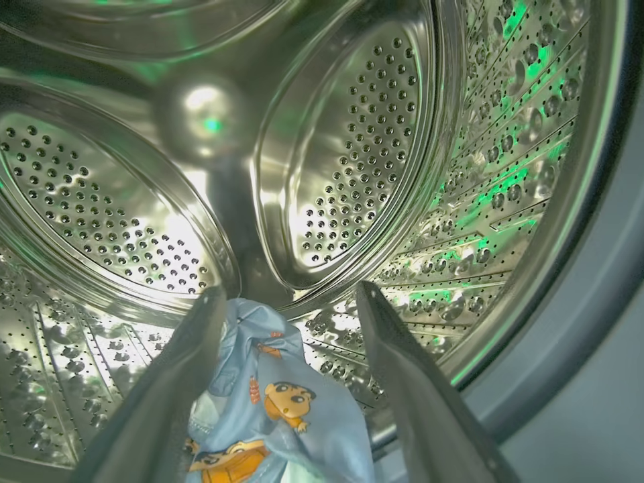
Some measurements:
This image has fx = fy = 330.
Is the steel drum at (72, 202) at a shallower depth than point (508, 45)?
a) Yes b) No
b
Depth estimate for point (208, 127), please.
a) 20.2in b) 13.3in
b
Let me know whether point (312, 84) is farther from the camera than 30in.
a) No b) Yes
a
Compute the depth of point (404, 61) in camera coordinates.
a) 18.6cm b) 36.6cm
b
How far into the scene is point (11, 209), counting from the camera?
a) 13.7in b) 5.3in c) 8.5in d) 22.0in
a
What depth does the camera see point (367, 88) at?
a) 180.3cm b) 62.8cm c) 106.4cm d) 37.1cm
d
